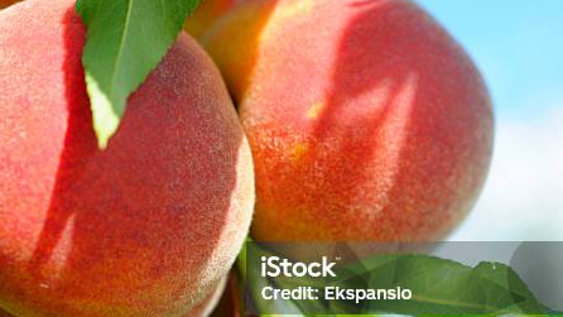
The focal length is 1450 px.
So which is further, the peach seen at 67,198 or the green leaf seen at 426,286? The green leaf
I'd like the distance from the camera to the red peach seen at 352,111. 325 mm
